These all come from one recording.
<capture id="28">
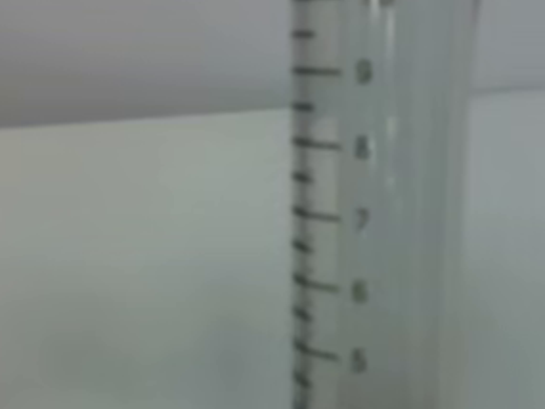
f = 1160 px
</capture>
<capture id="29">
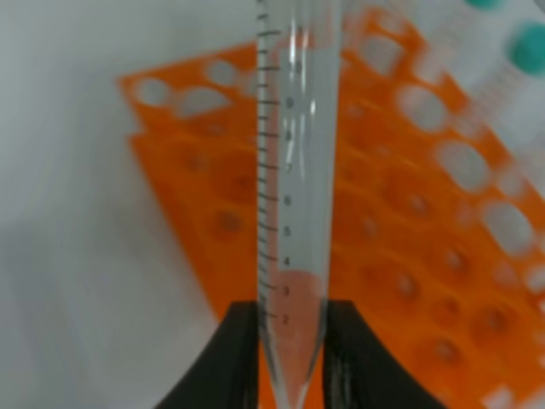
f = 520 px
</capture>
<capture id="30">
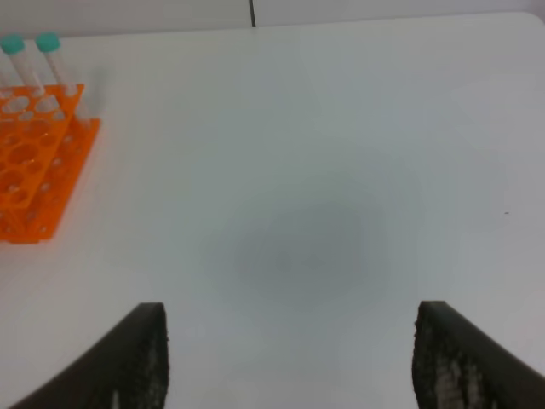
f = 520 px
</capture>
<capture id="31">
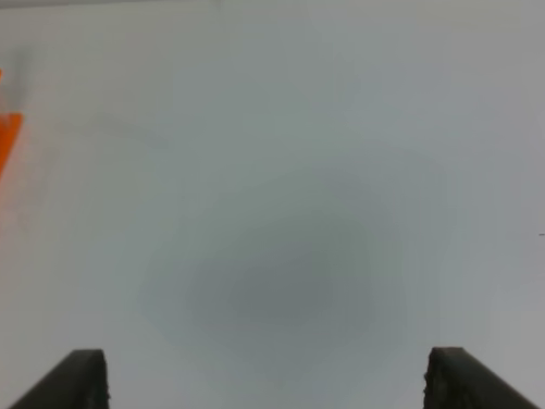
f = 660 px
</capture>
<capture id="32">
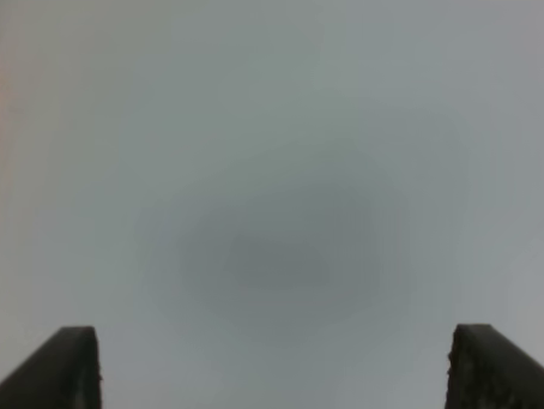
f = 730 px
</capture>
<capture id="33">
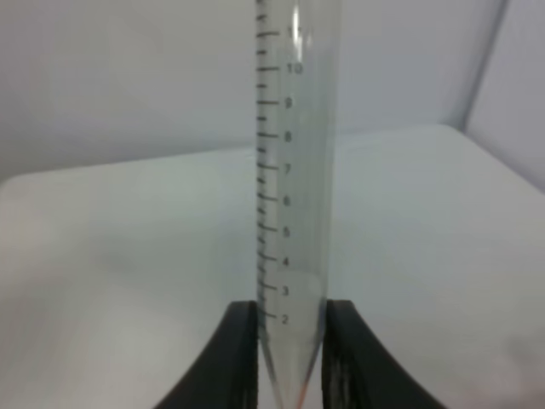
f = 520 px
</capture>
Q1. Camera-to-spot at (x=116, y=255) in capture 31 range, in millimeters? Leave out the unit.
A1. 470

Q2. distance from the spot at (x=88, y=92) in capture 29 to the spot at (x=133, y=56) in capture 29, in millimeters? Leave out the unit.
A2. 35

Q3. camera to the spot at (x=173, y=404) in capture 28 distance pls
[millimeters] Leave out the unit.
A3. 435

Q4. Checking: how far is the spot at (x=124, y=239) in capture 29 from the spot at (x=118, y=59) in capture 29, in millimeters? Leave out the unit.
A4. 108

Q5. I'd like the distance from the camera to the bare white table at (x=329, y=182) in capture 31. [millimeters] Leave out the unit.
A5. 512

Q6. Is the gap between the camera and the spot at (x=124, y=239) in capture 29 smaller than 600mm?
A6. yes

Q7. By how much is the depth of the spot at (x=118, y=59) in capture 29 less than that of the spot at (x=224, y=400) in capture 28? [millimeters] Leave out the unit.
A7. 141

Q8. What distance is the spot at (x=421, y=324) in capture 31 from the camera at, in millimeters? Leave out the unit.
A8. 425

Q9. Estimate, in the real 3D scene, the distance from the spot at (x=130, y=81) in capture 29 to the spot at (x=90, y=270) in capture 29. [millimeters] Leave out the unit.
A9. 110

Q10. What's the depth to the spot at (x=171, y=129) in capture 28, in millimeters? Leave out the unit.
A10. 590

